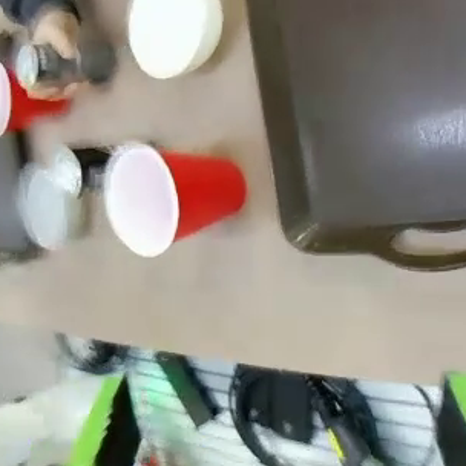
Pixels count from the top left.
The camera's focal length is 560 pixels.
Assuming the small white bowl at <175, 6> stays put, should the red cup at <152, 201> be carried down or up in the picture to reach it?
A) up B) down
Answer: A)
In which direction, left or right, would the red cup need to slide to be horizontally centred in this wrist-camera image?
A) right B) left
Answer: A)
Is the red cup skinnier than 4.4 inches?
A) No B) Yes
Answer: B)
